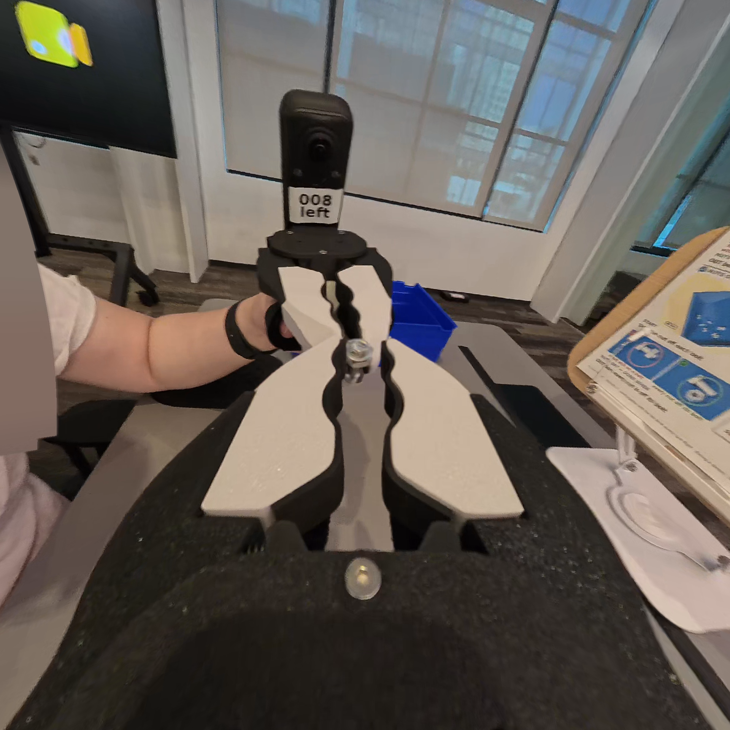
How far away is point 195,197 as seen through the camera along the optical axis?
7.530 feet

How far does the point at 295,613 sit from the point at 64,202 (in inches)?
131.84

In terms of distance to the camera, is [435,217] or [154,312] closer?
[154,312]

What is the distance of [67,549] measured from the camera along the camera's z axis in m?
0.271

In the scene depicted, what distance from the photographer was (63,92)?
3.557 feet

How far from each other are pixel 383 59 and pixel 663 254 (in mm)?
3532

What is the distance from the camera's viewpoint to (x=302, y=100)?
180mm

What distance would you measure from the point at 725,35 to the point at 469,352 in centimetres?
345.9

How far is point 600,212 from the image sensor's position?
275.0 cm

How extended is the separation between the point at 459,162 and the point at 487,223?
59.4 centimetres

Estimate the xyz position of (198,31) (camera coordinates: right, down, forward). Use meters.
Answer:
(-1.052, -2.110, 1.937)

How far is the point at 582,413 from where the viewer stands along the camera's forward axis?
1.915 feet

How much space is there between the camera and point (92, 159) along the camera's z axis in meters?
2.136

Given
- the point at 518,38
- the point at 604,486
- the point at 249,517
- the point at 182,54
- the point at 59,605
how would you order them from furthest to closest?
the point at 518,38 > the point at 182,54 > the point at 604,486 > the point at 59,605 > the point at 249,517

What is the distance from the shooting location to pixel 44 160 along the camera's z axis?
209.5cm

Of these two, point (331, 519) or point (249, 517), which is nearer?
point (249, 517)

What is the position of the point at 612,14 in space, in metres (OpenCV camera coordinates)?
(1.826, -2.582, 2.257)

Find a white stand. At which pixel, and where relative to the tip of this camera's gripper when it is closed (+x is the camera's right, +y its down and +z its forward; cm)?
(640, 533), offset (34.0, 21.8, 23.5)

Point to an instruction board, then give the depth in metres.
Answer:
(651, 355), 0.354 metres
